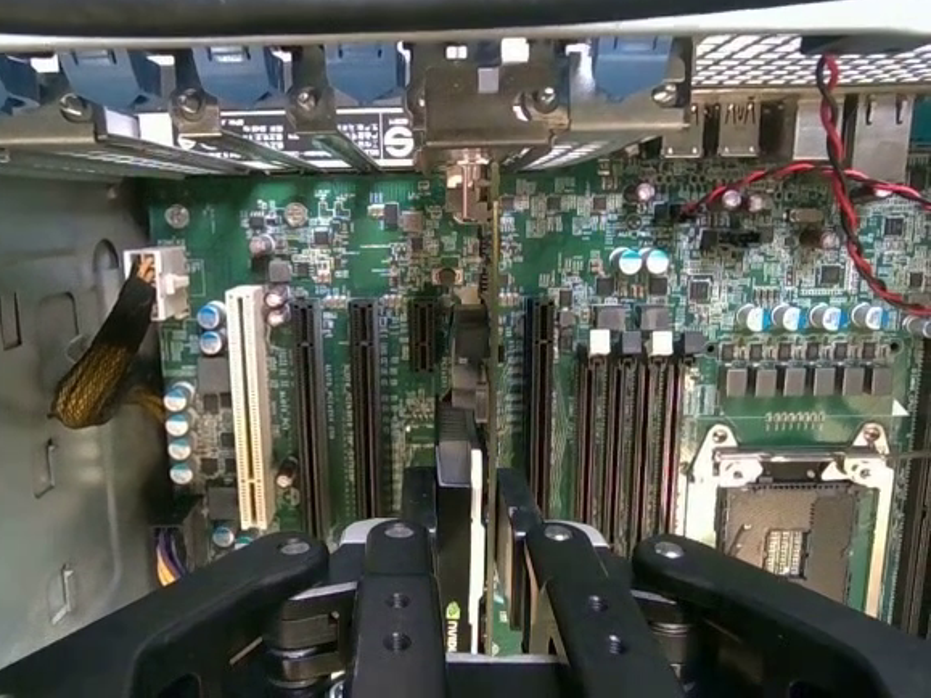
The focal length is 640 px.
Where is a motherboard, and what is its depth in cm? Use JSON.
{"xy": [708, 383], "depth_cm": 22.6}
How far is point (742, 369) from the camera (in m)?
0.22
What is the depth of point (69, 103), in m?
0.11
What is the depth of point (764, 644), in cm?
8.6
